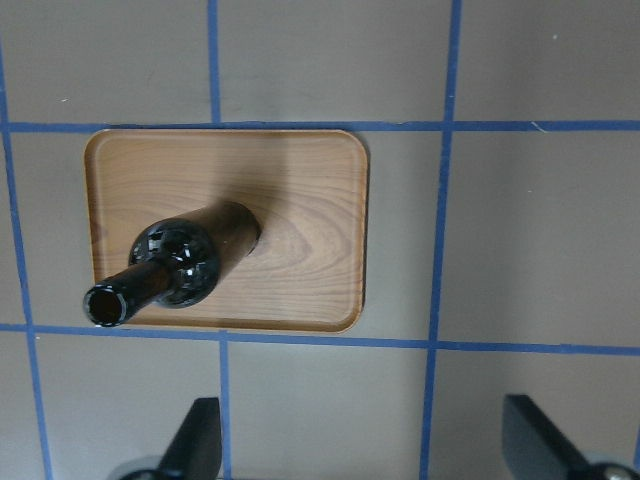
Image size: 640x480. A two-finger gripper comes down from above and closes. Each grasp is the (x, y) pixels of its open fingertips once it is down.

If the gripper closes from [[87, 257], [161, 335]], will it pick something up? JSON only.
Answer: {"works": true}

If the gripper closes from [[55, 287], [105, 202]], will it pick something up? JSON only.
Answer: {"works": false, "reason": "misses"}

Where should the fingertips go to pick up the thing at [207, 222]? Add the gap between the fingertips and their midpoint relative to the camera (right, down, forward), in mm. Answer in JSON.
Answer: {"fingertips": [[115, 253], [160, 318]], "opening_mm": 51, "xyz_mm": [-120, 29, 301]}

